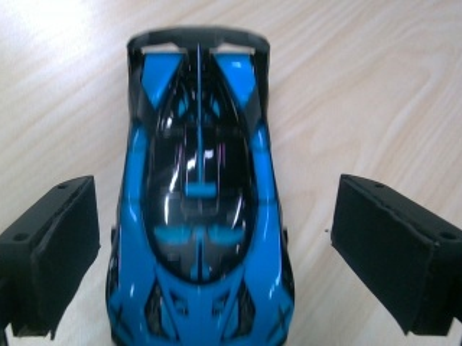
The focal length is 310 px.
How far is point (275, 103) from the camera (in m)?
0.17
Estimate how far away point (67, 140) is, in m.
0.16
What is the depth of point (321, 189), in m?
0.15
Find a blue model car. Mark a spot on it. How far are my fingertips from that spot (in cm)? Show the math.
Where the fingertips would meet: at (211, 193), depth ≈ 11.4 cm
Blue model car: at (201, 277), depth ≈ 10.6 cm
Ahead = object depth − fingertip depth = 10.6 − 11.4 = -0.8 cm
Right of the fingertips ≈ -0.4 cm
Down from the fingertips ≈ 2.8 cm
Distance = √(ahead² + right² + down²) = √((-0.8)² + (-0.4)² + 2.8²) = 2.9 cm
